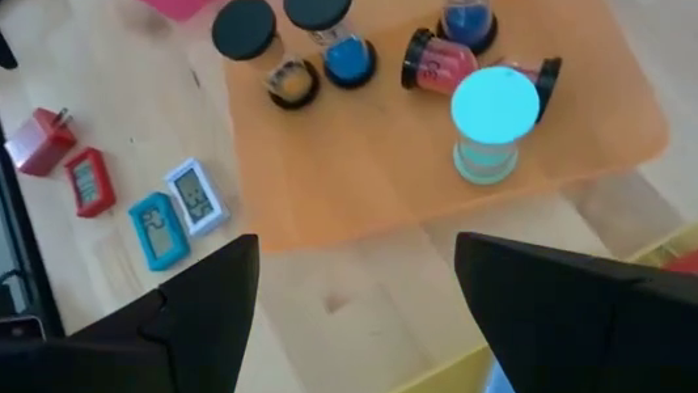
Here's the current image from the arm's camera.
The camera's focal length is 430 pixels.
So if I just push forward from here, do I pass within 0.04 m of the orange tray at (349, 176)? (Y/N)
N
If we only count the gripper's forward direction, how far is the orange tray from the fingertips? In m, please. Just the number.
0.23
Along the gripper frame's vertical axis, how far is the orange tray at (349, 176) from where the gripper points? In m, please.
0.06 down
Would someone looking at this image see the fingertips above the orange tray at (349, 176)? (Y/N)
N
